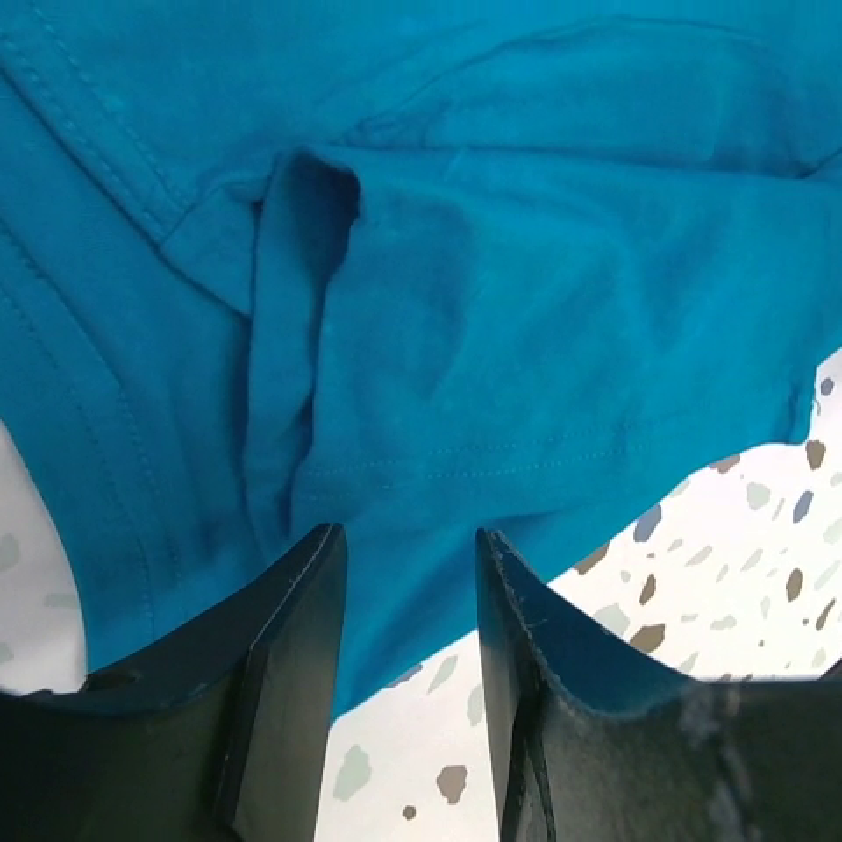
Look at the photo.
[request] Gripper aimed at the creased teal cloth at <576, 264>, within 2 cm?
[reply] Nope.
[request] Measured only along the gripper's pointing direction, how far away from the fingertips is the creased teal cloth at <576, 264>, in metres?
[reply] 0.062 m.
